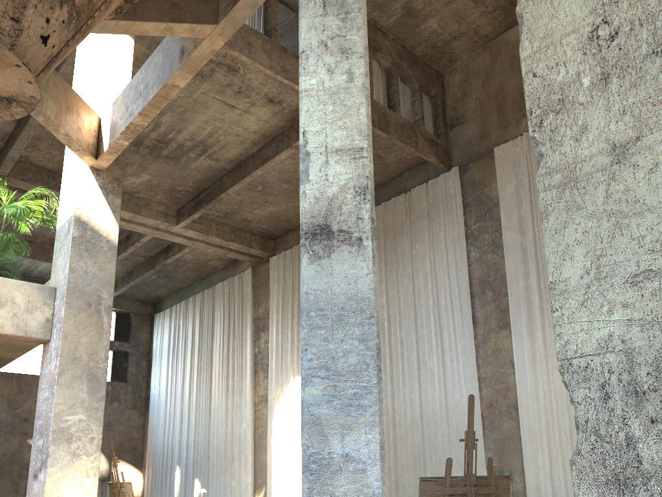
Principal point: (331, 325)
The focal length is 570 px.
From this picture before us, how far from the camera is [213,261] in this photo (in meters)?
21.2

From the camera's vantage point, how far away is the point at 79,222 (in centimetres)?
748

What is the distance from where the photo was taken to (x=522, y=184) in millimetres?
12180

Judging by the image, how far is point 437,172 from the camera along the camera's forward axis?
14.3 metres

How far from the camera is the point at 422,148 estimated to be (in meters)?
13.3

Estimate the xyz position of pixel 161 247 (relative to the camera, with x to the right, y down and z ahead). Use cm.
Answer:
(-591, -271, 1979)

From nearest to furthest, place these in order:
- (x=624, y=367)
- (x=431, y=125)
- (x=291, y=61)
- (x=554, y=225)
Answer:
(x=624, y=367), (x=554, y=225), (x=291, y=61), (x=431, y=125)

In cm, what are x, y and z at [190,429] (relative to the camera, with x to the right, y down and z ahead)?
(-527, 390, 2131)

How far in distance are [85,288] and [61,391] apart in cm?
137

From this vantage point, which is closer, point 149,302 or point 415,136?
point 415,136

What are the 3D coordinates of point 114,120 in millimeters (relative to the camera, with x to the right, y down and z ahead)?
(-2768, -2618, 7273)

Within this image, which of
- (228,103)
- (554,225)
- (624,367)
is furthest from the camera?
(228,103)

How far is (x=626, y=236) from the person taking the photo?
2164 millimetres

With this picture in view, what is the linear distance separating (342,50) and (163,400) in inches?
880

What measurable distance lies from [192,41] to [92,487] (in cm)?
521

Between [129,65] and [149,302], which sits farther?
[149,302]

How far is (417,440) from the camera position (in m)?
13.3

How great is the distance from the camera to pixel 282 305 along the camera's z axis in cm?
1813

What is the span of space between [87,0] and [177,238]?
1486cm

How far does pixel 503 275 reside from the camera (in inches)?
488

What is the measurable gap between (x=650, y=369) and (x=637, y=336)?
0.13 meters

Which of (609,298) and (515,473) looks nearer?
(609,298)

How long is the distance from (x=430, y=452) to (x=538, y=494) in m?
2.69
